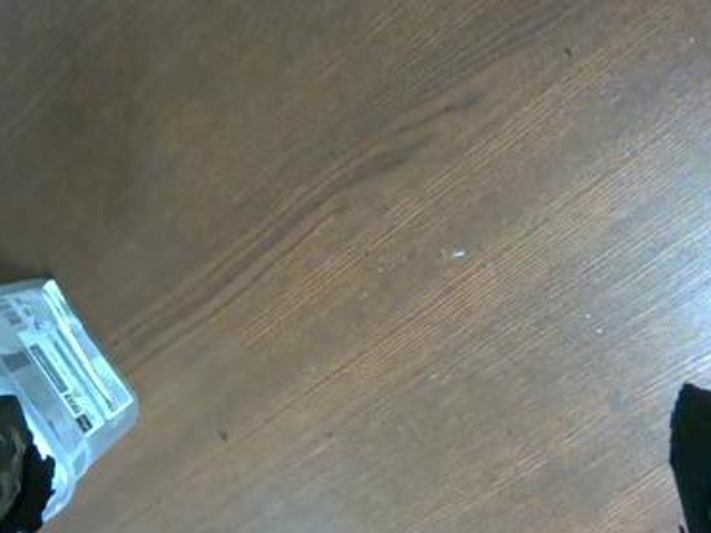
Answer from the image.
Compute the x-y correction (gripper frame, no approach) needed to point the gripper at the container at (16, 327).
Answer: left: 0.174 m / down: 0.133 m
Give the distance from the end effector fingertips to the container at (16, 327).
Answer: 0.303 m
